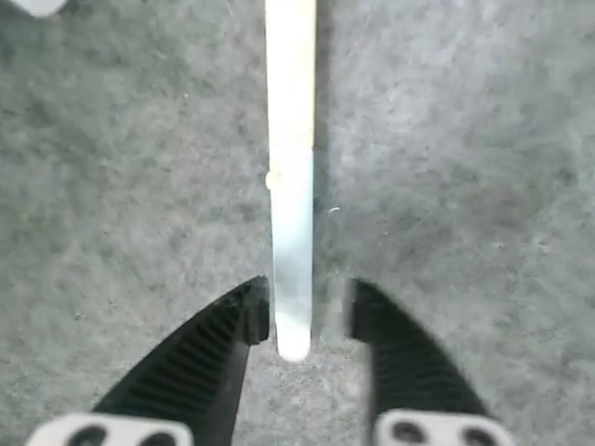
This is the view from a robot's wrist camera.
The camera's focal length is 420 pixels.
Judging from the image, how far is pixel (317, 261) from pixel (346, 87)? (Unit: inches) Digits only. 2.2
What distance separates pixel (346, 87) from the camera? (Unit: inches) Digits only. 4.7
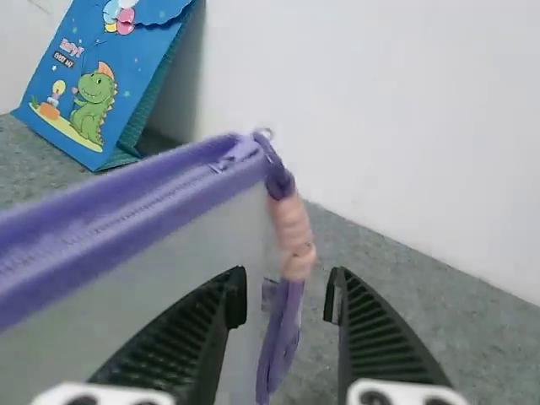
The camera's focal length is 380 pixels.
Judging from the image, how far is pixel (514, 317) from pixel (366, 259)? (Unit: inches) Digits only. 6.2
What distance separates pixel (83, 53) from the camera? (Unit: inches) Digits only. 20.5
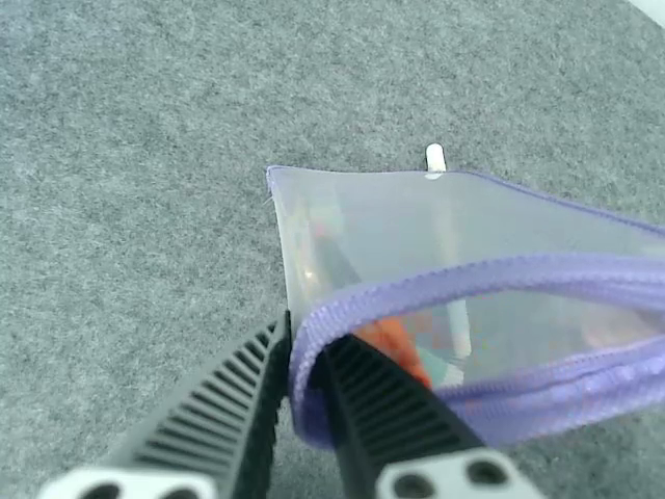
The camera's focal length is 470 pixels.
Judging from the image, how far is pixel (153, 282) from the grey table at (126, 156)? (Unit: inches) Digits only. 3.1
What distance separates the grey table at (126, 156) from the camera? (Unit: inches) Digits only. 11.1
